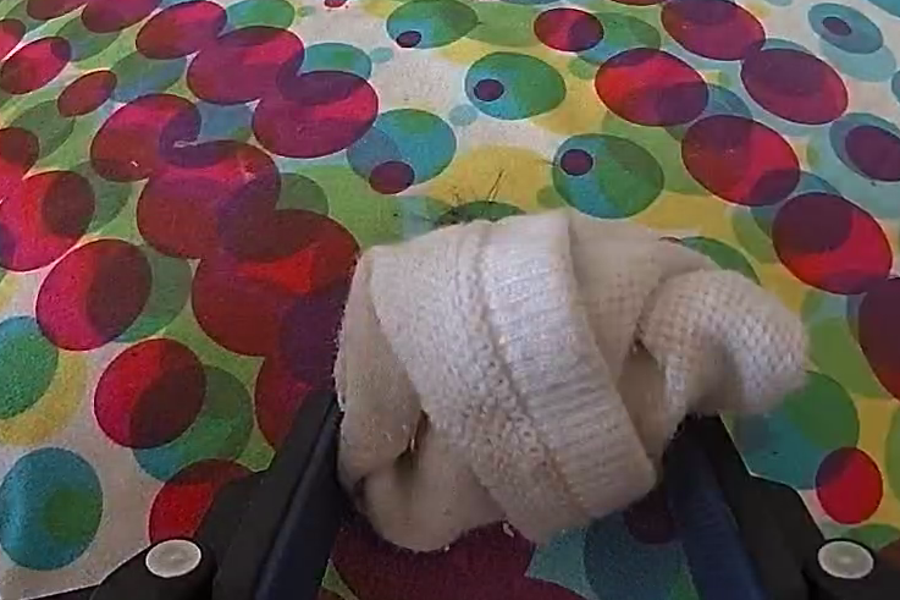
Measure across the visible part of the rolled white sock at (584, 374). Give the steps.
Actual size ≈ 6.8 cm
Opposite edges: (337, 393), (808, 358)
Apparent size = √((808 - 337)² + (393 - 358)²) = 472 px
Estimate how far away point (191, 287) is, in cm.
14.5
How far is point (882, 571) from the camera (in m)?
0.071
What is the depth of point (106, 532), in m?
0.112
